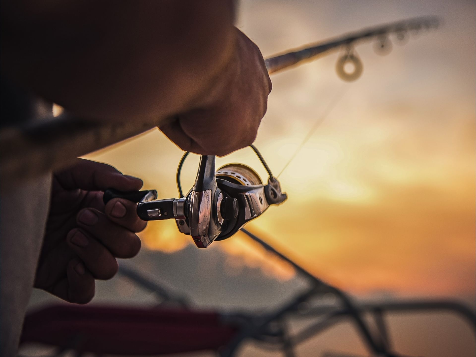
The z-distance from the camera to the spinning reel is 47.2 cm.
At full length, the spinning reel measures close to 12.6 cm.
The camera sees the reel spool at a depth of 51.8 cm.
